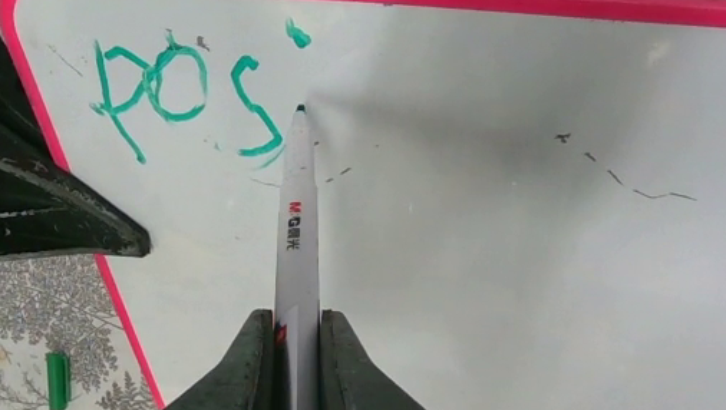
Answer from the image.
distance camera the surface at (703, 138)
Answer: 7.0 in
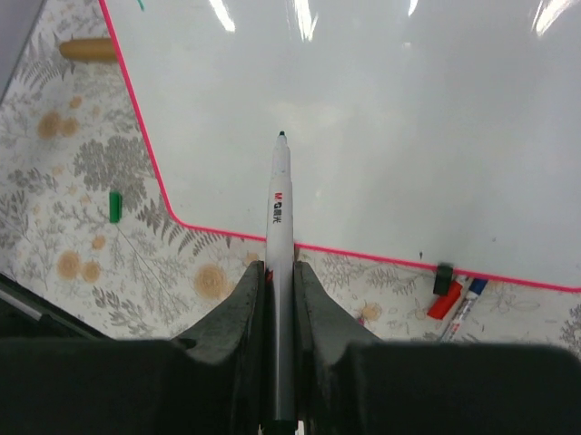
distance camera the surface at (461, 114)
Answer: 10.9 in
